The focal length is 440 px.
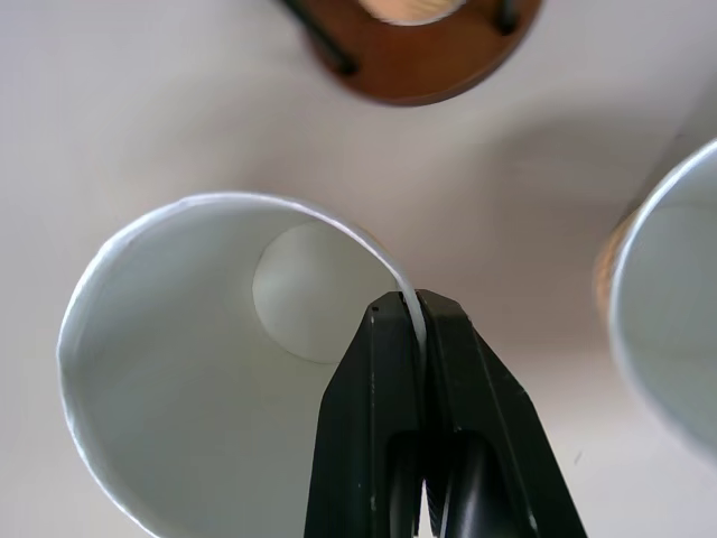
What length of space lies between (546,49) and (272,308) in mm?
146

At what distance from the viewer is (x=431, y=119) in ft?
0.62

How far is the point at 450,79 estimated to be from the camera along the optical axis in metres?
0.17

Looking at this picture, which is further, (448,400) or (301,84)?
(301,84)

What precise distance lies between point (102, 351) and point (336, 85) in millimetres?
158

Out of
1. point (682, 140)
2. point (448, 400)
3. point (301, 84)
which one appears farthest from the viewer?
point (301, 84)

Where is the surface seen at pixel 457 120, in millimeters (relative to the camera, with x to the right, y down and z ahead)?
(41, -63, 186)

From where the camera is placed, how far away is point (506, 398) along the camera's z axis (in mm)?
64

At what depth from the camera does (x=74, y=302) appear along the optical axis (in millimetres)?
83

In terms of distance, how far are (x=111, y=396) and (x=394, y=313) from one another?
60 mm

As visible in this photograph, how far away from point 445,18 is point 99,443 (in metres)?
0.18

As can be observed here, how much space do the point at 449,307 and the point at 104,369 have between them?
6.9 cm

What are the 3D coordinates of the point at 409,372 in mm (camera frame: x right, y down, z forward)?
(8, 16, 67)

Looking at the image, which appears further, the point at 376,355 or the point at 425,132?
the point at 425,132

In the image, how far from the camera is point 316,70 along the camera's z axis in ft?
0.67

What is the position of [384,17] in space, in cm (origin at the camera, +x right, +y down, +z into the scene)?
(1.1, -10.6, 18.4)

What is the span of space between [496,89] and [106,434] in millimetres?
177

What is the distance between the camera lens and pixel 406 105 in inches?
7.40

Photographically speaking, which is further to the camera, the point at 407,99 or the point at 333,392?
the point at 407,99

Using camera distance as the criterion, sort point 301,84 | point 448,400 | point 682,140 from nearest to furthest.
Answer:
1. point 448,400
2. point 682,140
3. point 301,84

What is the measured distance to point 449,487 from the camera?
0.06 meters

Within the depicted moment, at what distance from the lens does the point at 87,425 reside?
8.4 cm

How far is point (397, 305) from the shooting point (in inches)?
3.28
